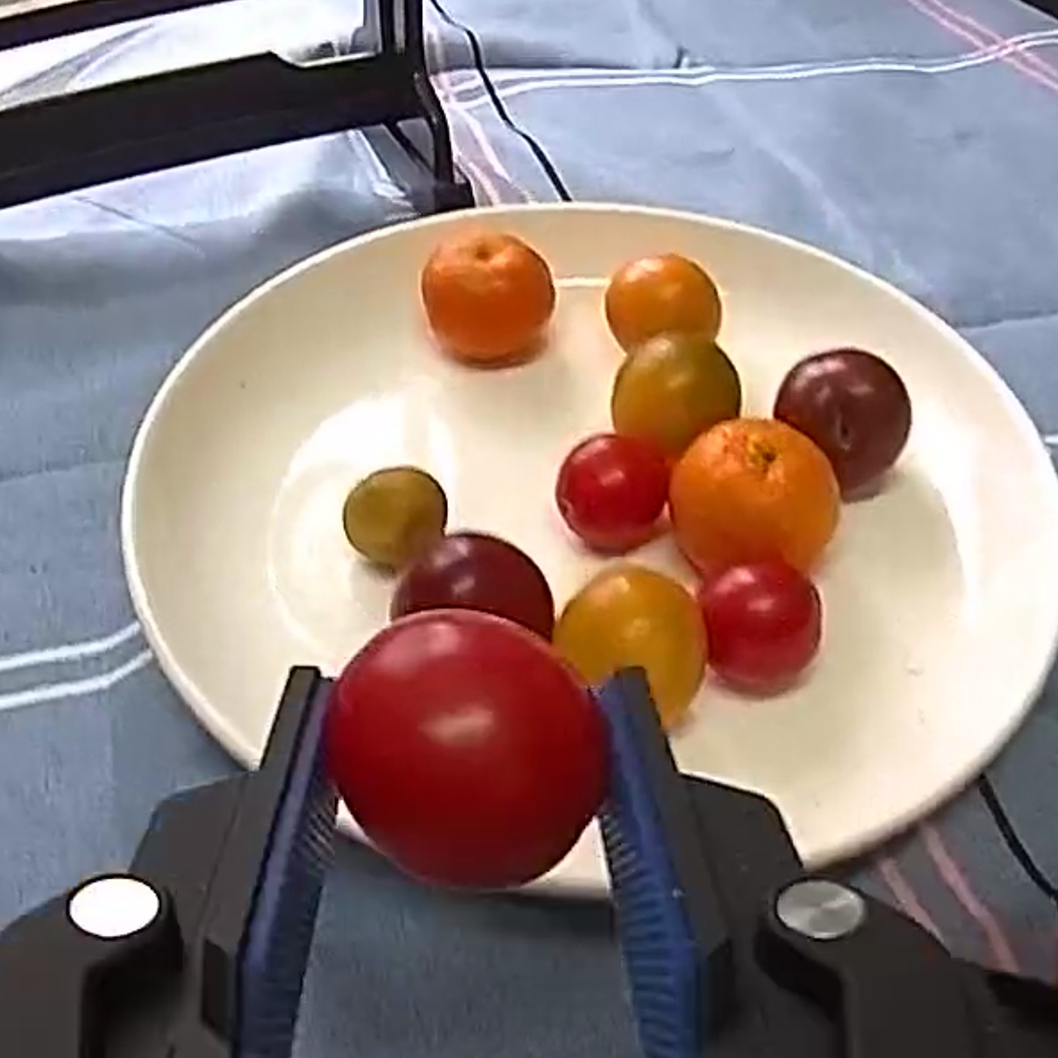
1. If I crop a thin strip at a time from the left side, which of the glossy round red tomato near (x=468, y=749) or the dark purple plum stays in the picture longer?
the dark purple plum
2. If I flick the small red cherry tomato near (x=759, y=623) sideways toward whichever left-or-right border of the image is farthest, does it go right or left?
left
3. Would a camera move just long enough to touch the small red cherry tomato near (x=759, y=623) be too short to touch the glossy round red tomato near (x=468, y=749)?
no
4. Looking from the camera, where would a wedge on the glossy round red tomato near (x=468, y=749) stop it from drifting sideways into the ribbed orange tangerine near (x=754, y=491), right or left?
right
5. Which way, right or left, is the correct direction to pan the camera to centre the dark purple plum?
right
